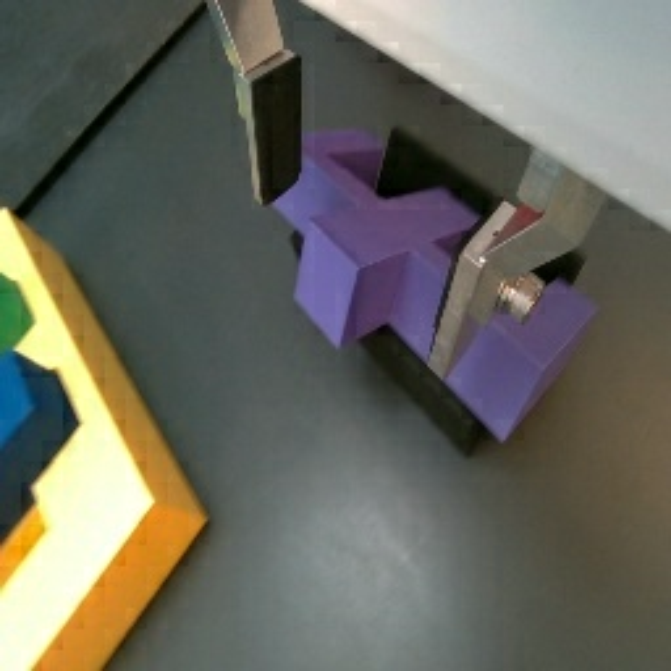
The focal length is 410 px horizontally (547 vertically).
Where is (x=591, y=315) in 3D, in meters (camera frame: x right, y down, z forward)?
(0.118, -0.008, 0.182)

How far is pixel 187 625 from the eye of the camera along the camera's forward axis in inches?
8.75

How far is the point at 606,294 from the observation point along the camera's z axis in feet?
0.723

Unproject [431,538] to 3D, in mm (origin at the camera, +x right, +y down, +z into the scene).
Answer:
(52, 75, 205)

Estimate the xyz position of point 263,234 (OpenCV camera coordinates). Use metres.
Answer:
(-0.046, -0.056, 0.297)

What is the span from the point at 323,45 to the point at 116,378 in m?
0.258

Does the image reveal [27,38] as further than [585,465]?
Yes

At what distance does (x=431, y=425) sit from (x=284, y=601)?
104 mm

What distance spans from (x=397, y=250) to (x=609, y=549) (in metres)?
0.141

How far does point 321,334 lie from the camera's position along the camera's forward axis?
0.259 metres

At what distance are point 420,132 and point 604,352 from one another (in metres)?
0.159

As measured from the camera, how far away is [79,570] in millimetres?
190

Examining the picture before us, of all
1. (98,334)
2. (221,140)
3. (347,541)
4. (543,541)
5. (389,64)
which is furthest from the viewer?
(221,140)

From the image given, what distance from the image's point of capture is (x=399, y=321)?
18.8 cm

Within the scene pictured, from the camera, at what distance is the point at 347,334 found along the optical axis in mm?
171

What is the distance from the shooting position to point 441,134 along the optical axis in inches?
11.15

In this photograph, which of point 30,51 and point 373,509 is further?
point 30,51

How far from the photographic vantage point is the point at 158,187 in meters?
0.343

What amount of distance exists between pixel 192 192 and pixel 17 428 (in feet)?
0.611

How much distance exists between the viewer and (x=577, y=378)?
8.31 inches

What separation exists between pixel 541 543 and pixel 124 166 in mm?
380

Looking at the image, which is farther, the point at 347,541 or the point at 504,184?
the point at 504,184

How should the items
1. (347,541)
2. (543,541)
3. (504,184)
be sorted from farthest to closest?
(504,184) > (347,541) > (543,541)
